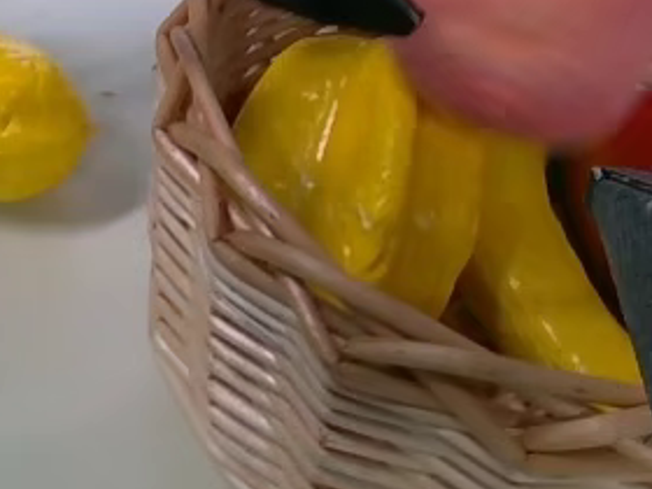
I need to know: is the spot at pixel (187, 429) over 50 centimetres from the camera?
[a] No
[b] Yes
a
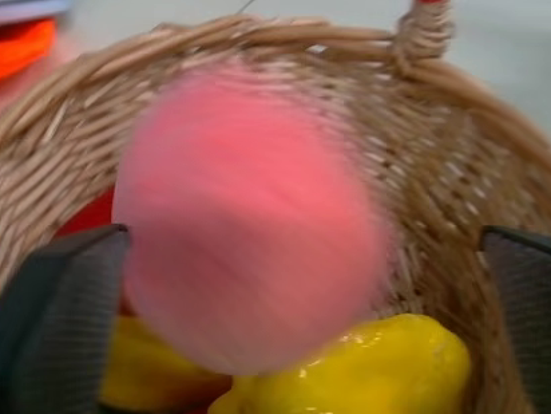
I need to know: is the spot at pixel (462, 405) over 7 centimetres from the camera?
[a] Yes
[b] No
a
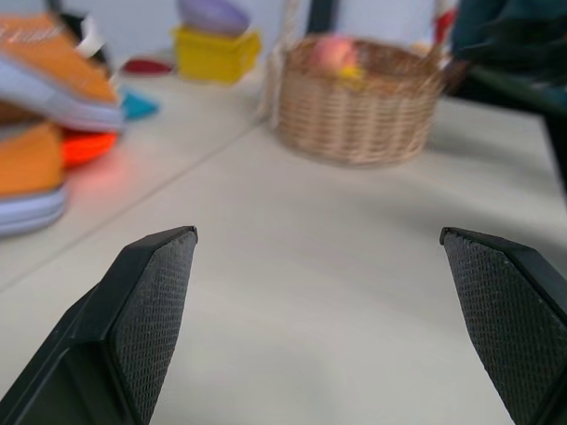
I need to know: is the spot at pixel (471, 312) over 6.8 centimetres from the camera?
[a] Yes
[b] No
a
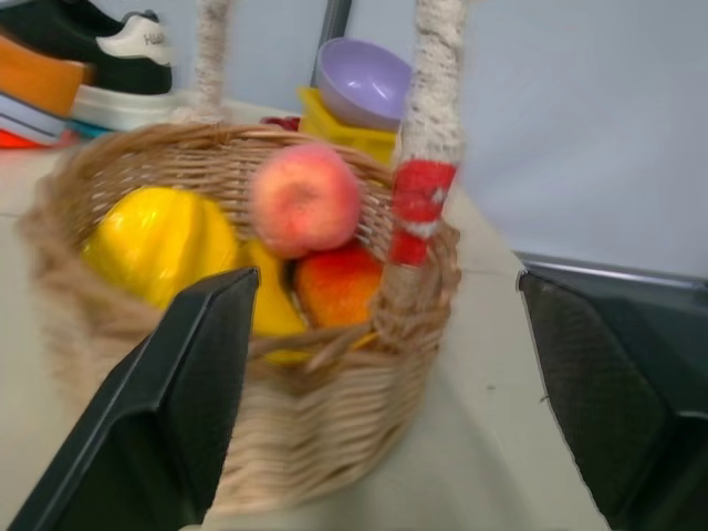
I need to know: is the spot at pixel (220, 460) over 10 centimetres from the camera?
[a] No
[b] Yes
a
